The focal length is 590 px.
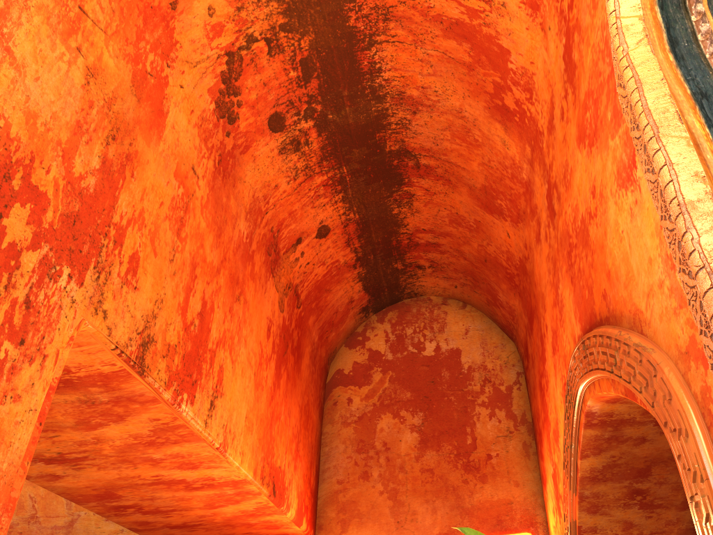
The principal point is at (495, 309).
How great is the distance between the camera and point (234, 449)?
356 cm

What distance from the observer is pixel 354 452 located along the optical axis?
223 inches

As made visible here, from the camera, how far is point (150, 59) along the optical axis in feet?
9.39

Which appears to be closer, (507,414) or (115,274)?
(115,274)

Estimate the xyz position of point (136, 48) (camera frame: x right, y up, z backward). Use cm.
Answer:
(-170, 121, -274)

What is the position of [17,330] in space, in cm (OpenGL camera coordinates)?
(-152, -6, -187)

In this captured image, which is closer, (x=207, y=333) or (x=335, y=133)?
(x=207, y=333)

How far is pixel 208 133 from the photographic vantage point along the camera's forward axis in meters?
3.48

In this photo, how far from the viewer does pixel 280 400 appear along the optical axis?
14.9ft

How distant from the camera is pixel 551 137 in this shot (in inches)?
141

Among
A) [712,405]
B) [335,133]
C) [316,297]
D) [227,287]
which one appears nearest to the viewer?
[712,405]

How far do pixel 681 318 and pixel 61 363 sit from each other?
210 centimetres

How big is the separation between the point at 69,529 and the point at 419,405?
321 cm

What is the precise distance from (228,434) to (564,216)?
2.32m

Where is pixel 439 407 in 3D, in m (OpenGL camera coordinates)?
(-0.59, -0.98, -5.92)

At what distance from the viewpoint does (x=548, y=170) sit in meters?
3.79

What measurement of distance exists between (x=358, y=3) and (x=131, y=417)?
9.26 feet

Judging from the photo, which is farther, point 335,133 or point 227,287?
point 335,133

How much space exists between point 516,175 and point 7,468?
345 cm

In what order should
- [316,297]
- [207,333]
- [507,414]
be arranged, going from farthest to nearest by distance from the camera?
[507,414], [316,297], [207,333]

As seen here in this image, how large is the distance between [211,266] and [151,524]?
216cm

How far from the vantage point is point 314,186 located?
472 centimetres

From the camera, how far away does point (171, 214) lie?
2.98 metres
